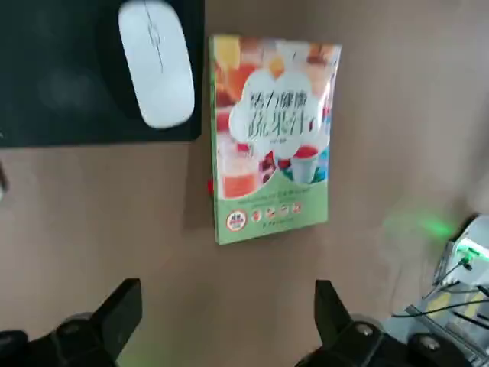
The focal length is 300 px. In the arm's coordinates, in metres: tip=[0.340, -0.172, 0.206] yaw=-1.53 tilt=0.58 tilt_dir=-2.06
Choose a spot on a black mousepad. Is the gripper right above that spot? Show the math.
Black mousepad: pixel (66, 91)
Spot straight below the gripper: (145, 167)
Error right in the picture ≈ -0.060 m
Error up in the picture ≈ 0.084 m
Picture right, in the arm's axes = (cos(yaw), sin(yaw)) = (cos(-1.53), sin(-1.53)) = (0.041, -0.999)
Picture up, in the arm's axes = (-sin(yaw), cos(yaw)) = (0.999, 0.041)
Move = error right × picture right + error up × picture up = -0.060 × (0.041, -0.999) + 0.084 × (0.999, 0.041) = (0.081, 0.063) m
Target = tip + move = (0.340, -0.172) + (0.081, 0.063) = (0.421, -0.109) m
Length of the move = √(0.081² + 0.063²) = 0.103 m
Lined up (within 0.02 m)? 0.103 ≥ 0.02, so no
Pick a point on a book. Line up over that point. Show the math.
Book: pixel (272, 86)
Spot straight below the gripper: (145, 167)
Error right in the picture ≈ 0.154 m
Error up in the picture ≈ 0.079 m
Picture right, in the arm's axes = (cos(yaw), sin(yaw)) = (cos(-1.53), sin(-1.53)) = (0.041, -0.999)
Picture up, in the arm's axes = (-sin(yaw), cos(yaw)) = (0.999, 0.041)
Move = error right × picture right + error up × picture up = 0.154 × (0.041, -0.999) + 0.079 × (0.999, 0.041) = (0.085, -0.151) m
Target = tip + move = (0.340, -0.172) + (0.085, -0.151) = (0.425, -0.323) m
Length of the move = √(0.085² + (-0.151)²) = 0.173 m
Lined up already (within 0.02 m)? 0.173 ≥ 0.02, so no
